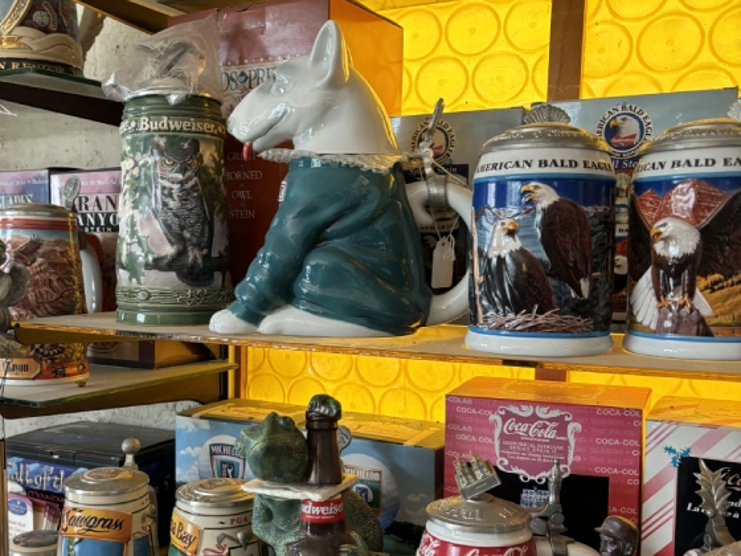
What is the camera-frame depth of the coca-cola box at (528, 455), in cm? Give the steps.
Edge pixels: (444, 462), (641, 462)
Real size across the view ≈ 18.4 cm
Apparent size = 641 - 444 = 197 px
Focal length ≈ 810 px
Distance = focal length · real size / apparent size = 810 · 18.4 / 197 = 75.7 cm
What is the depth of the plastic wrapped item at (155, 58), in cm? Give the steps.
Edge pixels: (101, 84), (222, 85)
Real size across the view ≈ 13.2 cm
Apparent size = √((222 - 101)² + (85 - 84)²) = 121 px
Distance = focal length · real size / apparent size = 810 · 13.2 / 121 = 88.4 cm
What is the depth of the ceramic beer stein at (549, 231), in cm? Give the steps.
Edge pixels: (543, 105), (538, 357)
Real size across the view ≈ 19.5 cm
Apparent size = √((543 - 538)² + (357 - 105)²) = 252 px
Distance = focal length · real size / apparent size = 810 · 19.5 / 252 = 62.7 cm
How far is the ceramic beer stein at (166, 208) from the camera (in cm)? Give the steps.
Edge pixels: (174, 96), (174, 325)
Real size across the view ≈ 24.2 cm
Apparent size = 325 - 96 = 229 px
Distance = focal length · real size / apparent size = 810 · 24.2 / 229 = 85.6 cm
